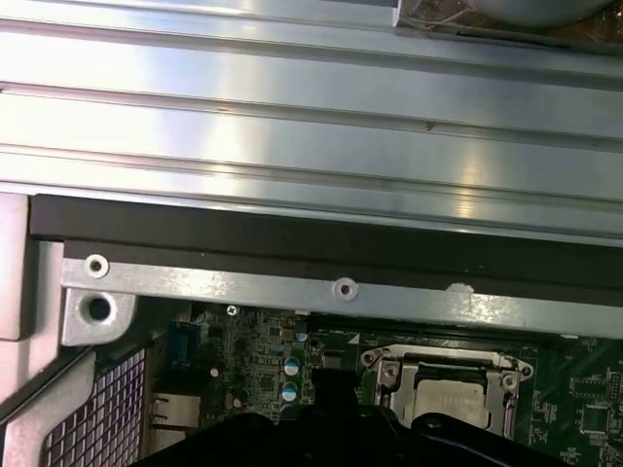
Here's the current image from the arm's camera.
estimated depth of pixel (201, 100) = 10 inches
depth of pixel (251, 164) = 10 inches
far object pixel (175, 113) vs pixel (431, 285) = pixel (175, 113)
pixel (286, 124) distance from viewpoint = 10 inches
